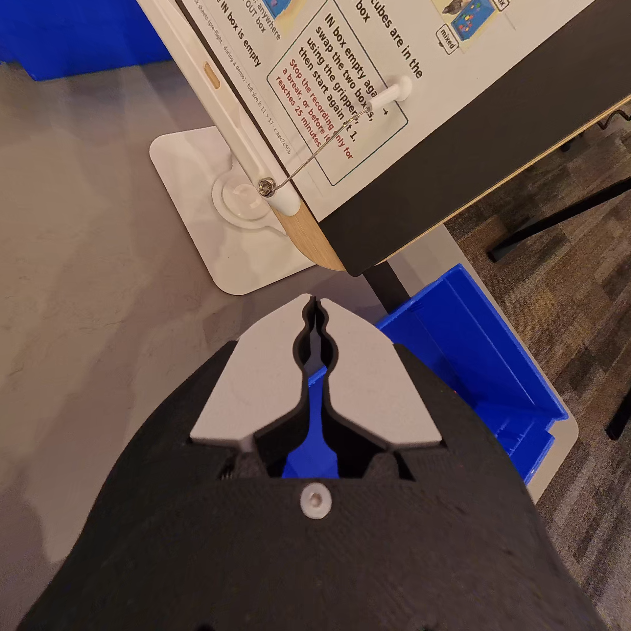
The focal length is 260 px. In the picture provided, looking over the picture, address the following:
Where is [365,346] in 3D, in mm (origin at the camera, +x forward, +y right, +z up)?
(95, 18, -11)

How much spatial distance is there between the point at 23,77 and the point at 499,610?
546mm

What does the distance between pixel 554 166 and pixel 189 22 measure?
2839 mm

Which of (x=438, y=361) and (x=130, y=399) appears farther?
(x=438, y=361)

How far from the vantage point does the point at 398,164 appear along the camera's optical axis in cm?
15.2

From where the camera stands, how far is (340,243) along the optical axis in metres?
0.174

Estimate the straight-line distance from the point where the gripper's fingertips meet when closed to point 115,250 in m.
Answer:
0.273

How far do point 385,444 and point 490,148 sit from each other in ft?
0.504

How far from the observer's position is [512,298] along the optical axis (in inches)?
63.05

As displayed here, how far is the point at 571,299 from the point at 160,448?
243.5 centimetres

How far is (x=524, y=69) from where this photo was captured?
124mm

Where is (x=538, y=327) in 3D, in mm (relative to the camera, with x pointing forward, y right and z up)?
(1616, 1363, -71)

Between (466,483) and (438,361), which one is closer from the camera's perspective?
(466,483)

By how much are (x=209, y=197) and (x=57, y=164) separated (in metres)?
0.159

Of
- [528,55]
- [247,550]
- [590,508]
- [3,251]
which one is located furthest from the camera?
[590,508]

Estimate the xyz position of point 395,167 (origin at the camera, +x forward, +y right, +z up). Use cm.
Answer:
(15.3, 4.6, 8.6)

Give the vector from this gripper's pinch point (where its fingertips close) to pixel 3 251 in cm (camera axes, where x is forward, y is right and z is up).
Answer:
(11.8, -31.0, 5.6)

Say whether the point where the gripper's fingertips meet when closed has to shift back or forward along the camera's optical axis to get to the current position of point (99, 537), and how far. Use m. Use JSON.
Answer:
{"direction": "back", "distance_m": 0.097}

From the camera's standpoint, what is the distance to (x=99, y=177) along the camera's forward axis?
30.3 centimetres

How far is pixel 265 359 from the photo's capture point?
0.088 m

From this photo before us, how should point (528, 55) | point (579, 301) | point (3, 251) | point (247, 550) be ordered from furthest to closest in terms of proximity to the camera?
1. point (579, 301)
2. point (3, 251)
3. point (528, 55)
4. point (247, 550)

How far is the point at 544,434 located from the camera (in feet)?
0.948

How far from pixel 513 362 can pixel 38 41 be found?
24.44 inches

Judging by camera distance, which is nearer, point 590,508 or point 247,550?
point 247,550

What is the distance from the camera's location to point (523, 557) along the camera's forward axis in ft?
0.152

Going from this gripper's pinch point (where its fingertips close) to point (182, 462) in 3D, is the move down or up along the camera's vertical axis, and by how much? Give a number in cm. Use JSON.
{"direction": "down", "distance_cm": 4.1}

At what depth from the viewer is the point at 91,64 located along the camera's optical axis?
0.316 meters
